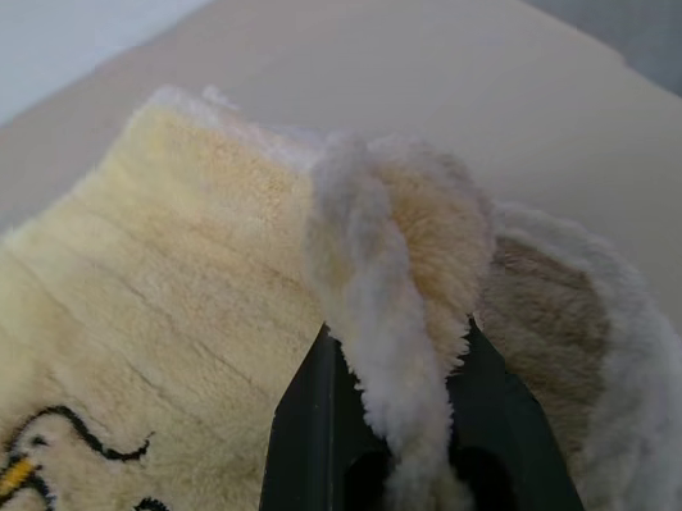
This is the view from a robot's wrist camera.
Operator: Distance from camera to the spot at pixel x=168, y=382: does it exceed 48 millimetres? Write 1 for yes and 0 for no.
Robot: 1
Operator: Camera-to-spot at pixel x=198, y=277 range?
Robot: 114 millimetres.
Operator: From the camera, how far is the spot at pixel x=241, y=450?
Robot: 91 millimetres.
